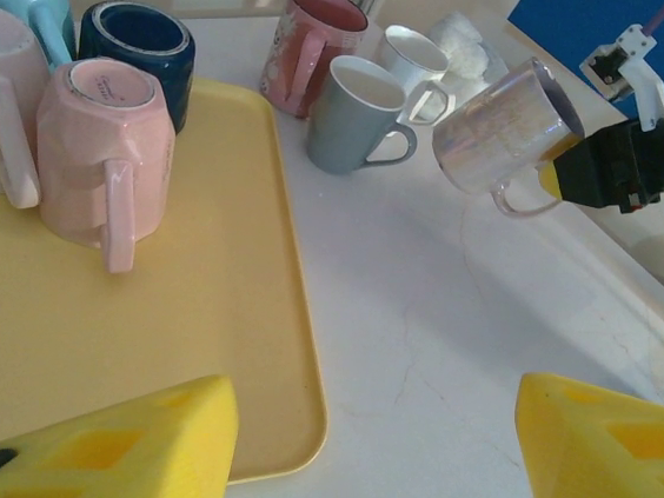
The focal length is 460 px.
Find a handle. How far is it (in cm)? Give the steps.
Position in the image: (118, 232)
Edge pixels: (118, 160), (118, 272)
Size in pixels = 272 - 160 = 112 px
Actual size: about 7.2 cm
Depth = focal length * actual size / size in pixels = 460 * 7.2 / 112 = 29.6 cm
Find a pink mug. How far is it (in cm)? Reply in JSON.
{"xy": [323, 26], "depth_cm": 44.2}
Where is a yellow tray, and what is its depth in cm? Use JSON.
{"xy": [87, 338], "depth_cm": 28.6}
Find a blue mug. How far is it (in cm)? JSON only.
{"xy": [124, 31], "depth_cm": 36.3}
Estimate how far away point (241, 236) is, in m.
0.387
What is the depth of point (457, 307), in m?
0.448
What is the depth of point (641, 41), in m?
0.337
